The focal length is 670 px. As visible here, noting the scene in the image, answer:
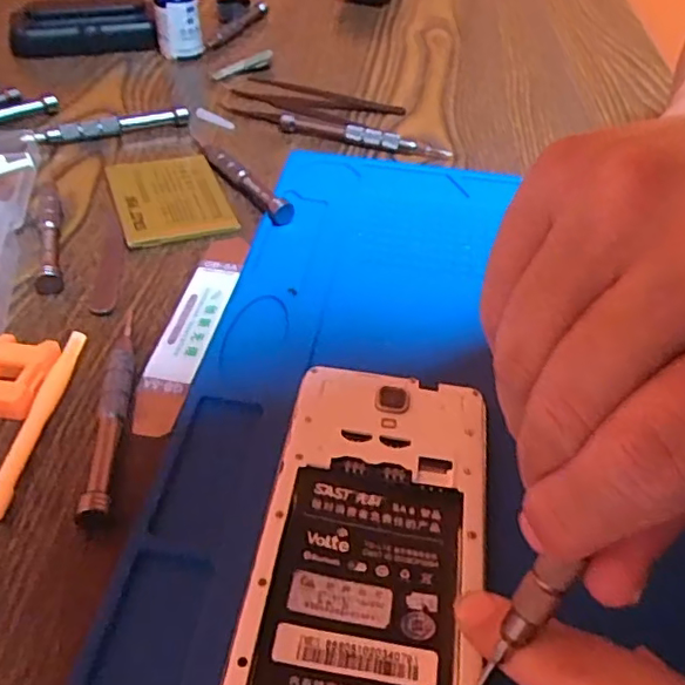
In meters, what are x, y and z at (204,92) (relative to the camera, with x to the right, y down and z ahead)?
(-0.093, -0.169, 0.454)

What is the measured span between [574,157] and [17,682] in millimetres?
199

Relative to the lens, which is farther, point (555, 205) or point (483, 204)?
point (483, 204)

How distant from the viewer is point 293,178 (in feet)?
1.23

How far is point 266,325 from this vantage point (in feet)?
0.95

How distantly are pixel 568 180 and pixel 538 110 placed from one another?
33.8cm

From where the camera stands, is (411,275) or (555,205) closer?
(555,205)

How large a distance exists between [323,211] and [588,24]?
37.9cm

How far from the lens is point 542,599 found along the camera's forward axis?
0.16 meters

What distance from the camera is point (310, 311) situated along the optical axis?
300mm

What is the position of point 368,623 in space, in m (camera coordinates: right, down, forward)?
(0.008, 0.081, 0.196)

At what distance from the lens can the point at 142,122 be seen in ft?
1.34

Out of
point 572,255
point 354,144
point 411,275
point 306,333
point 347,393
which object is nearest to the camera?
point 572,255

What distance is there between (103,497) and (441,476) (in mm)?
111

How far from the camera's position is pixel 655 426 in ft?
0.42

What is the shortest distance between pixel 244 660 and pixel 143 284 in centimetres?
17.8

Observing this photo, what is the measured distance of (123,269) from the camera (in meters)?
0.32

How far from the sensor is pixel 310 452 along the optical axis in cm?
23.3

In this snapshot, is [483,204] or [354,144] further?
[354,144]

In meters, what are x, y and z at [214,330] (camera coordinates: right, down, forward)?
(-0.054, -0.005, 0.285)

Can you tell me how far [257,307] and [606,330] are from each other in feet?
0.61

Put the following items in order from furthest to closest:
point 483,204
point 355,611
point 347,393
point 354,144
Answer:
point 354,144 > point 483,204 > point 347,393 > point 355,611

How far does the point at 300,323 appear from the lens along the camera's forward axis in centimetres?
29.4
